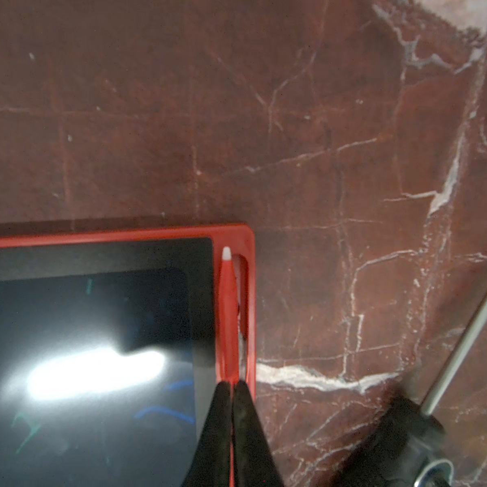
Project the fingertip-to-screwdriver at (479, 320) vector onto the approach axis: how long is it, in metres?

About 0.034 m.

Sideways, where's the red stylus at (227, 304) compared to the fingertips, in metres?

Roughly 0.002 m to the left.

From the fingertips, how would one move along the gripper's axes to arrive at the writing tablet at (59, 241), in metres?

It needs 0.054 m to the left, 0.049 m up and 0.013 m forward.

Quick one: in the hand's frame, is the red stylus at (227, 304) up or down from the tool line, and how far, in metres?

Jog 0.025 m up.

Alignment to the screwdriver at (479, 320), two components please: lateral and vertical. I need it in metres.

You'd go 0.112 m to the right and 0.002 m up.

What's the approach-axis offset to the red stylus at (227, 304) from the fingertips, in metres?

Approx. 0.015 m.

